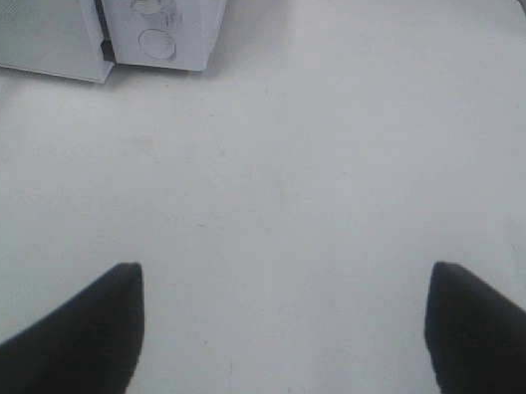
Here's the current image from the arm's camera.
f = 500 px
distance from camera to the round button at (x=158, y=44): 19.4 inches
the round button at (x=158, y=44) width estimate: 1.4 inches
